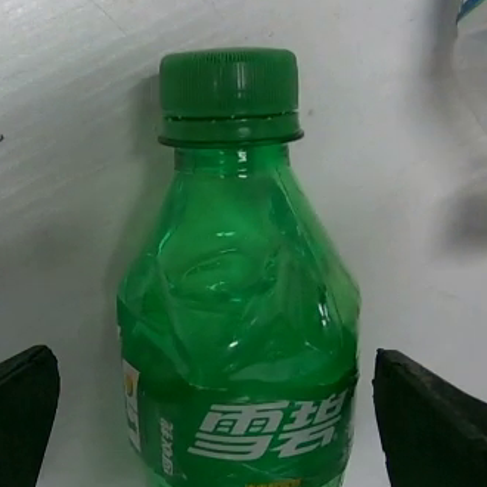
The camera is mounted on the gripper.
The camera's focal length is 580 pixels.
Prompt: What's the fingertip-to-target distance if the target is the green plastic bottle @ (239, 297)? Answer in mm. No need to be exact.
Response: 31 mm

